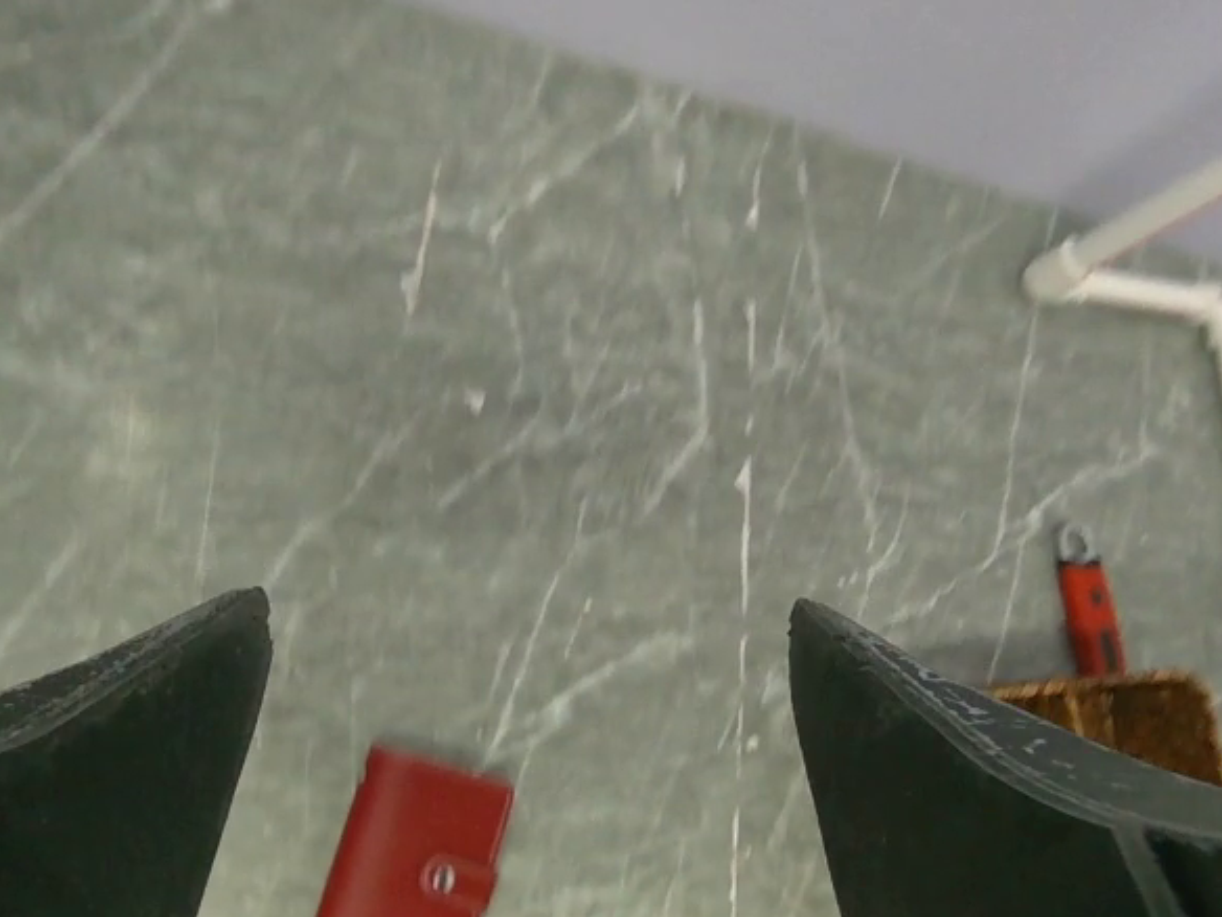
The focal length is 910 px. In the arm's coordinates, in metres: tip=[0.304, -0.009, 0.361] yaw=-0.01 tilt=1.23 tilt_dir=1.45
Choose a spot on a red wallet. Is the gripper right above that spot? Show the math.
Red wallet: at (413, 867)
Where the gripper would land: (337, 743)
Gap right in the image: about 0.040 m
Gap up in the image: about -0.059 m
Image right, in the arm's axes = (cos(yaw), sin(yaw)) = (cos(-0.01), sin(-0.01)) = (1.000, -0.010)
Image up, in the arm's axes = (-sin(yaw), cos(yaw)) = (0.010, 1.000)
Move = gap right * image right + gap up * image up = 0.040 * (1.000, -0.010) + (-0.059) * (0.010, 1.000) = (0.039, -0.059) m
Target = tip + move = (0.304, -0.009) + (0.039, -0.059) = (0.343, -0.068) m
Length of the move = sqrt(0.039^2 + (-0.059)^2) = 0.071 m
Lined up (within 0.02 m)? 0.071 >= 0.02, so no
